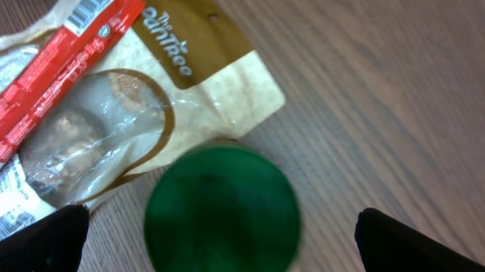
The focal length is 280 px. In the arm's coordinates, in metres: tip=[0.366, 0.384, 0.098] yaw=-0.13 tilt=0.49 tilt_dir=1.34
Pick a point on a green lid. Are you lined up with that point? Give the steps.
Green lid: at (222, 222)
Going straight down, the gripper lands at: (220, 208)
Error right in the picture ≈ 0.001 m
Error up in the picture ≈ -0.005 m
Picture right, in the arm's axes = (cos(yaw), sin(yaw)) = (cos(-0.13), sin(-0.13)) = (0.992, -0.130)
Picture up, in the arm's axes = (-sin(yaw), cos(yaw)) = (0.130, 0.992)
Move = error right × picture right + error up × picture up = 0.001 × (0.992, -0.130) + (-0.005) × (0.130, 0.992) = (0.000, -0.005) m
New position = tip + move = (0.366, 0.384) + (0.000, -0.005) = (0.366, 0.379) m
Distance to move = √(0.000² + (-0.005)²) = 0.005 m
Lined up (within 0.02 m)? 0.005 < 0.02, so yes
